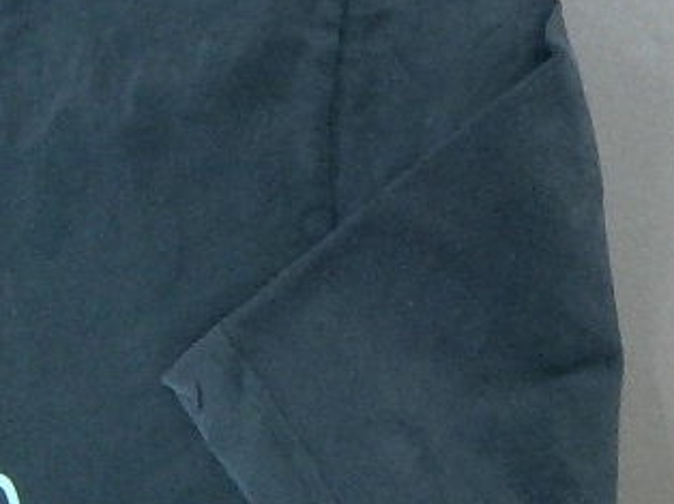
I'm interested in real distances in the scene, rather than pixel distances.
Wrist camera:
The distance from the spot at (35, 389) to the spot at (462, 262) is 142 millimeters.
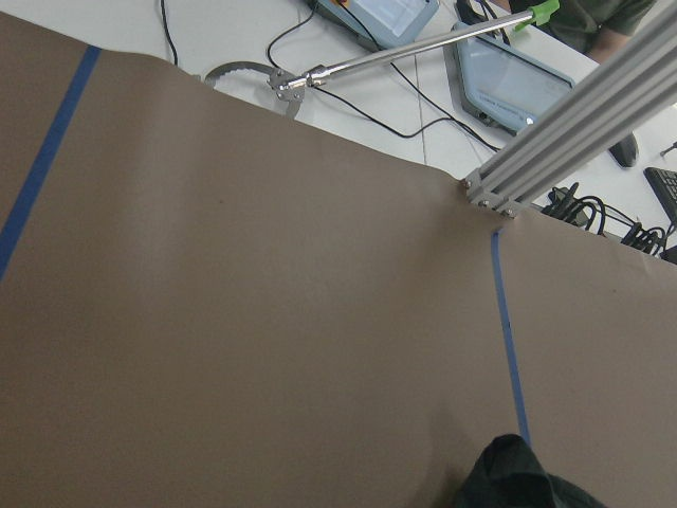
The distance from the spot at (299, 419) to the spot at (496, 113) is 635 millimeters.
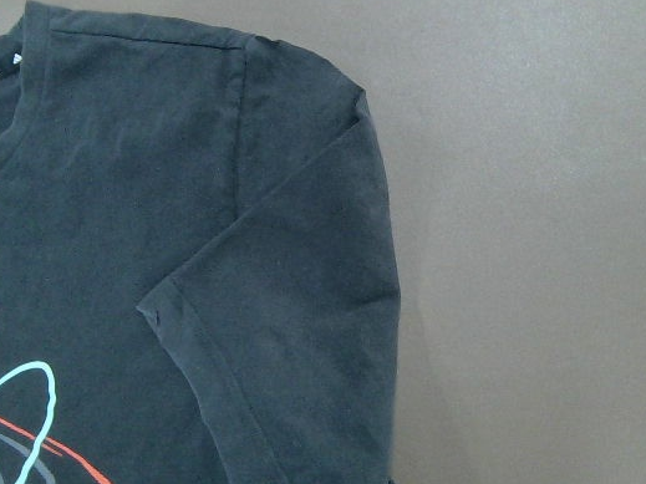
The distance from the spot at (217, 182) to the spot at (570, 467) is 203 millimeters.
